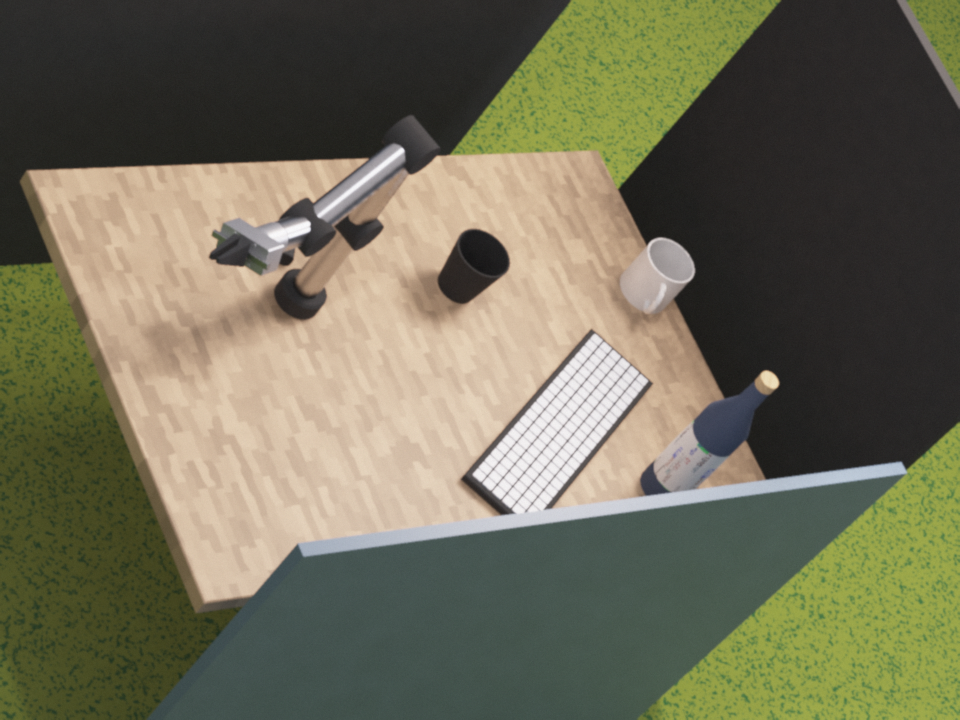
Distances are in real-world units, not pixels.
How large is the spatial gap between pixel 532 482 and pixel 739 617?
523 mm

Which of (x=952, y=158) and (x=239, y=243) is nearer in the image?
(x=239, y=243)

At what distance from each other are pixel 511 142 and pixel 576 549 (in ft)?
5.864

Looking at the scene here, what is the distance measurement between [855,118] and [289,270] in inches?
37.27

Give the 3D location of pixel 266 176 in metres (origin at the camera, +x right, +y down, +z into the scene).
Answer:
(-0.323, -0.278, 4.379)

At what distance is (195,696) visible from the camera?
3.916 meters

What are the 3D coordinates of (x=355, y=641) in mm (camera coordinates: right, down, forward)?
(-171, 388, 3984)

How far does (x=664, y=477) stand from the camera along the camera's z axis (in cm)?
435.5

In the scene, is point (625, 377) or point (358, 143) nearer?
point (625, 377)

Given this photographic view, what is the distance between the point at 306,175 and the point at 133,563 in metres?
0.699

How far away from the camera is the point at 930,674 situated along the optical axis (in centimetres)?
539.6

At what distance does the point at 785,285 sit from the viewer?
4680mm

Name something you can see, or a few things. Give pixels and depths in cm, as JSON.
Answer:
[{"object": "mug", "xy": [657, 275], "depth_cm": 457.3}, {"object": "keyboard", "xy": [558, 429], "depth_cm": 435.4}]

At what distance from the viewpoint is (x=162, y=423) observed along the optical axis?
399.7 centimetres

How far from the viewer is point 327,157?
16.305 feet

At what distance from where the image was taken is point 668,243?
463.1 centimetres

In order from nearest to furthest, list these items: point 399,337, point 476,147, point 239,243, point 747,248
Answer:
point 239,243 < point 399,337 < point 747,248 < point 476,147

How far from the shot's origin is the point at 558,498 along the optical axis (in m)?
4.276
